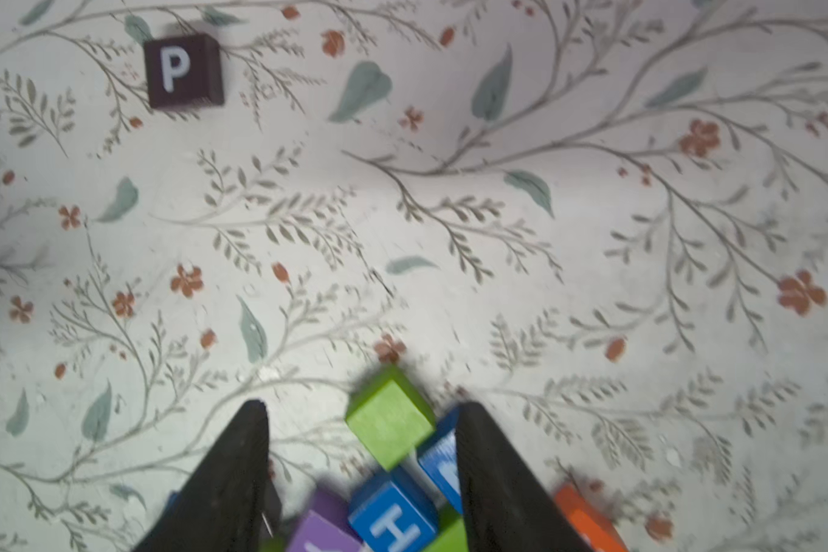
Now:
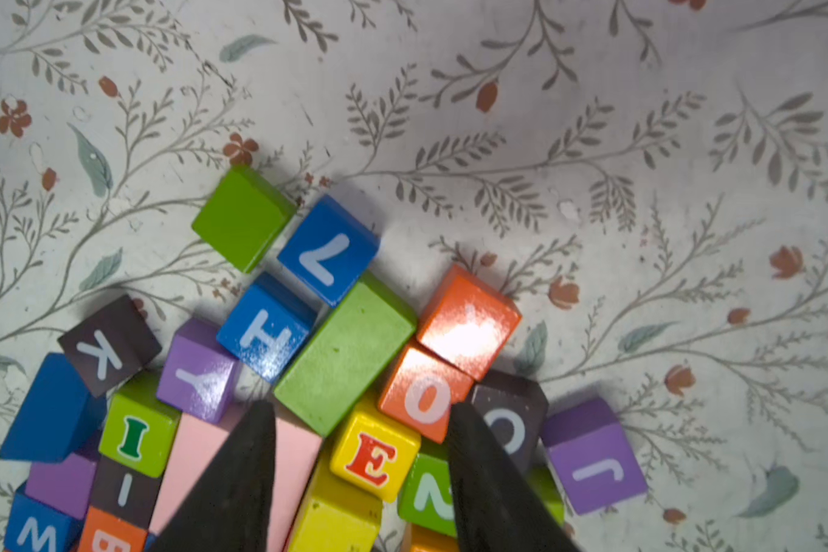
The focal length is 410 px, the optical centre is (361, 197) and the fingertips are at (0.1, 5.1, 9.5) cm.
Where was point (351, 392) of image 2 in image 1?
out of view
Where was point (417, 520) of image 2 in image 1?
out of view
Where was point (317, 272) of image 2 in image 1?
[451, 480]
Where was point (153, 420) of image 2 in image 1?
out of view
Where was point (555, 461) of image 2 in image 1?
out of view
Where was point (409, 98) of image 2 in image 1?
[547, 336]
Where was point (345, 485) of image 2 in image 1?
out of view
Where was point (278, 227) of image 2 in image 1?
[423, 433]
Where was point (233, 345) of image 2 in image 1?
[363, 530]
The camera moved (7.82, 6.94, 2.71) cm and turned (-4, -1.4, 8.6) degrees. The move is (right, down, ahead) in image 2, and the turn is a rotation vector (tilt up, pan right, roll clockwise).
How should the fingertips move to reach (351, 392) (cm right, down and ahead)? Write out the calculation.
Match in image 1: out of view, so can't triangulate
Estimated depth ≈ 16.5 cm
Right of the camera ≈ -0.4 cm
Down from the camera ≈ 7.3 cm
Offset = (right, down, depth) − fingertips = (-0.4, 7.3, 16.5) − (0.1, 5.1, 9.5) = (-0.5, 2.2, 7.0) cm
Between the fingers? no
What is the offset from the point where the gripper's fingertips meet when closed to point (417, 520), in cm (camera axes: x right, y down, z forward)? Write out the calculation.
Match in image 1: out of view, so can't triangulate
Estimated depth ≈ 17.0 cm
Right of the camera ≈ 2.3 cm
Down from the camera ≈ 12.5 cm
Offset = (right, down, depth) − fingertips = (2.3, 12.5, 17.0) − (0.1, 5.1, 9.5) = (2.2, 7.4, 7.5) cm
Between the fingers? no
